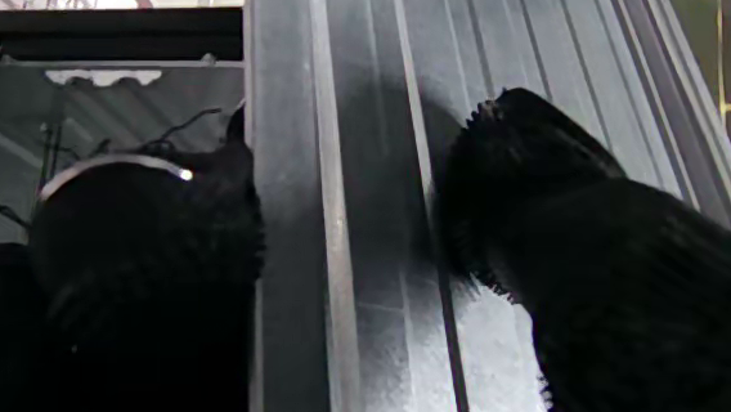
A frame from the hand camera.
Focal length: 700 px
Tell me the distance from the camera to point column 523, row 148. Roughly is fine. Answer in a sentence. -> The distance from the camera to point column 523, row 148 is 10 cm.
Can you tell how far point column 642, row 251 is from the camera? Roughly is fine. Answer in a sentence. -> The picture puts point column 642, row 251 at a depth of 7 cm.
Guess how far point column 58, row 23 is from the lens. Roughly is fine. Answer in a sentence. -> Along the camera's viewing axis, point column 58, row 23 is 29 cm out.
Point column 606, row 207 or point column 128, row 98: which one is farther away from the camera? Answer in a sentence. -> Depth comparison of point column 606, row 207 and point column 128, row 98: the farther is point column 128, row 98.
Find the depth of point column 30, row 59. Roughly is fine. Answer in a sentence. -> The distance from the camera to point column 30, row 59 is 30 cm.
